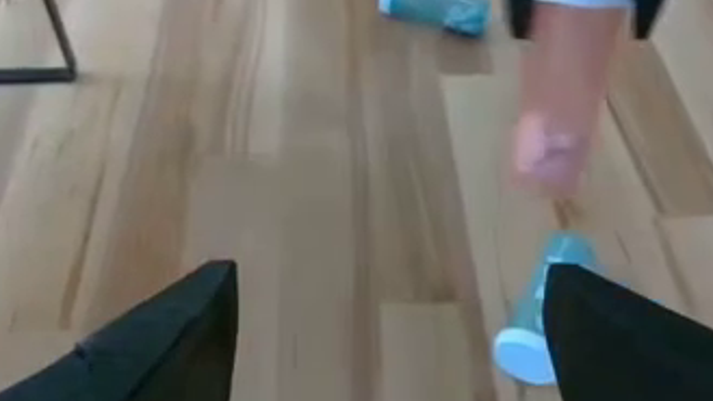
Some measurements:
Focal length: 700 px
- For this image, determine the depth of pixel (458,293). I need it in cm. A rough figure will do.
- 31 centimeters.
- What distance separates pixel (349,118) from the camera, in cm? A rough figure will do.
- 37 centimeters.
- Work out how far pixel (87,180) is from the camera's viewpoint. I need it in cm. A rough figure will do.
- 34 centimeters.
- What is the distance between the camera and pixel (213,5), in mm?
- 430 millimeters.
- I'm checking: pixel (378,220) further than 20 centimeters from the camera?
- Yes.
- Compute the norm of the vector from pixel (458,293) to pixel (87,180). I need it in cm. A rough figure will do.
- 19 centimeters.
